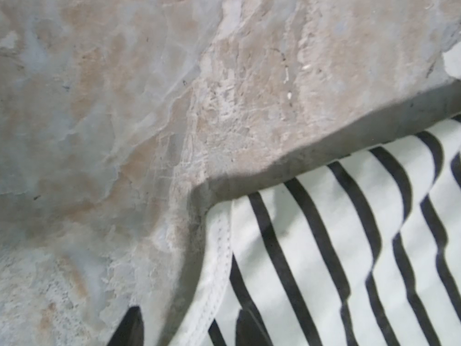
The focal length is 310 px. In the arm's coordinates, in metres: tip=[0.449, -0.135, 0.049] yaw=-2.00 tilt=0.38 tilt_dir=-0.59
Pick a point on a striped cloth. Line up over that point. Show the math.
Striped cloth: pixel (430, 269)
Going straight down, the gripper lands at: (178, 258)
Offset right in the picture ≈ 0.120 m
Offset up in the picture ≈ -0.011 m
Picture right, in the arm's axes = (cos(yaw), sin(yaw)) = (cos(-2.00), sin(-2.00)) = (-0.416, -0.909)
Picture up, in the arm's axes = (-sin(yaw), cos(yaw)) = (0.909, -0.416)
Move = offset right · picture right + offset up · picture up = 0.120 · (-0.416, -0.909) + (-0.011) · (0.909, -0.416) = (-0.060, -0.105) m
New position = tip + move = (0.449, -0.135) + (-0.060, -0.105) = (0.389, -0.240) m
Distance to move = √((-0.060)² + (-0.105)²) = 0.121 m
Lined up already (within 0.02 m)? 0.121 ≥ 0.02, so no
